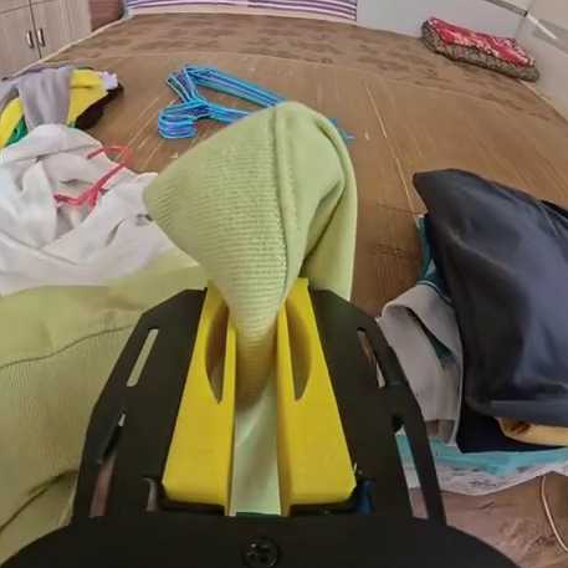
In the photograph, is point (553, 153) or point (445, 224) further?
point (553, 153)

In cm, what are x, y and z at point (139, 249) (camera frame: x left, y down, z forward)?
(16.6, -4.1, 37.9)

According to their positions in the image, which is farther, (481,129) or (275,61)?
(275,61)

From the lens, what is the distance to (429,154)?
69.0cm

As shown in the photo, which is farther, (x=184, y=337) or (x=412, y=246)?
(x=412, y=246)

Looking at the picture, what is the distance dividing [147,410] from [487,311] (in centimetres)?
27.6

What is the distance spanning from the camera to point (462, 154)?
0.72m

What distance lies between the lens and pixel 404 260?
0.46 metres

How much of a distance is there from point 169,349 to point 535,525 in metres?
1.22

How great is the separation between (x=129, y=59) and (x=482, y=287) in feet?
4.30

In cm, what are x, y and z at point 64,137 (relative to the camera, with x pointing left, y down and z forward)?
(34.5, -23.3, 45.4)

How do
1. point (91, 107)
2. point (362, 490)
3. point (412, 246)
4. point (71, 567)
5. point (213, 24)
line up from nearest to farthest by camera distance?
point (71, 567)
point (362, 490)
point (412, 246)
point (91, 107)
point (213, 24)

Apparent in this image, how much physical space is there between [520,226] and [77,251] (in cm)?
50.5

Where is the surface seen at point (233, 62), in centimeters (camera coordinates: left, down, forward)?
(15.7, -71.8, 99.2)

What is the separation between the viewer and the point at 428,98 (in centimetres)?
96.3

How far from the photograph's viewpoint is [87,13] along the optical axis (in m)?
1.39

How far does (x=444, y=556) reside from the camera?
0.144ft

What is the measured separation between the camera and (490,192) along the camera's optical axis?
1.214 feet

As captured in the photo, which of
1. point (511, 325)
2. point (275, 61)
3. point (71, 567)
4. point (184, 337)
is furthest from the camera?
point (275, 61)

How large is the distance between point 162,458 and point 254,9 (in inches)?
93.78

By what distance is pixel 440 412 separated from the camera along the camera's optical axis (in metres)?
0.30

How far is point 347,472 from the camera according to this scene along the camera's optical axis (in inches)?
2.47

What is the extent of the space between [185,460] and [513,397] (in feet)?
0.77
